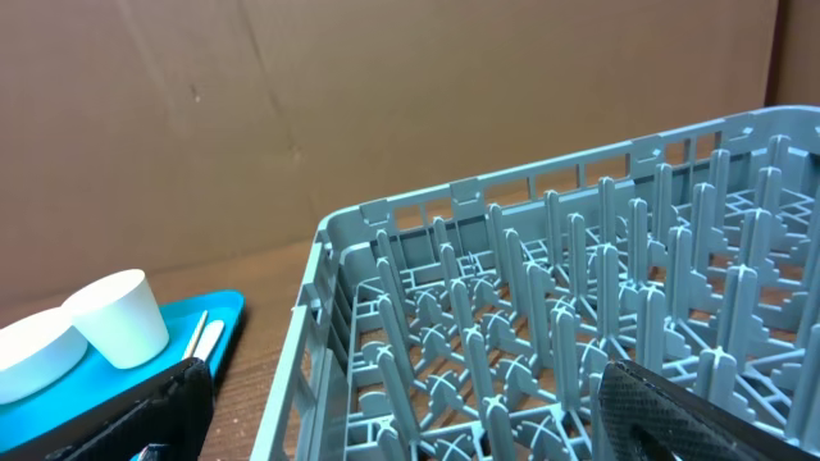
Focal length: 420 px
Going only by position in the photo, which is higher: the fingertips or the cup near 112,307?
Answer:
In the photo, the cup near 112,307 appears higher than the fingertips.
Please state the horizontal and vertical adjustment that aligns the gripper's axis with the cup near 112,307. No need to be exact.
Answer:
You'd move 283 mm to the left and 161 mm down.
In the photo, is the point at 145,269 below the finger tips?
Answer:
No.
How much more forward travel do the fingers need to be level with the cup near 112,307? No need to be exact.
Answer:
252 mm along the approach axis.
